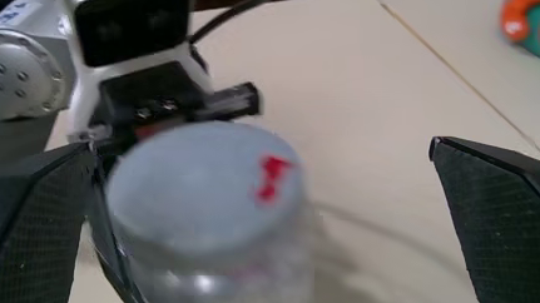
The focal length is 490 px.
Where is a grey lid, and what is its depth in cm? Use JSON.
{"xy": [193, 199], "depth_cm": 11.5}
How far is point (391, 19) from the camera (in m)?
0.591
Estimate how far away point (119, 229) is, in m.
0.115
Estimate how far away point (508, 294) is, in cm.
7.6
